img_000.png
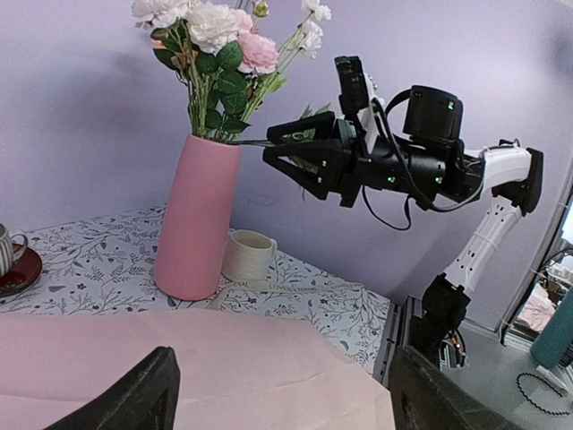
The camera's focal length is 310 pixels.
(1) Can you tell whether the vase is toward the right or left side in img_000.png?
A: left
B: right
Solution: A: left
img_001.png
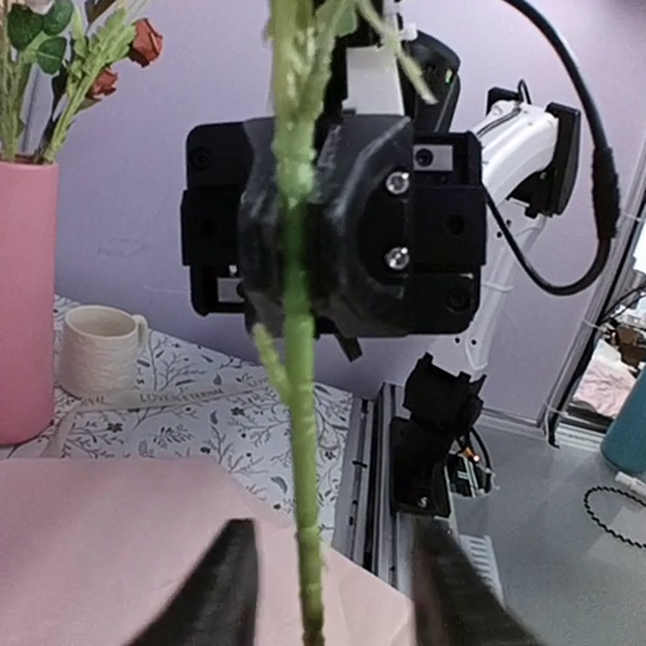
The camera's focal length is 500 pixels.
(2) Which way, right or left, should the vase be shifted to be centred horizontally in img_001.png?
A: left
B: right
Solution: B: right
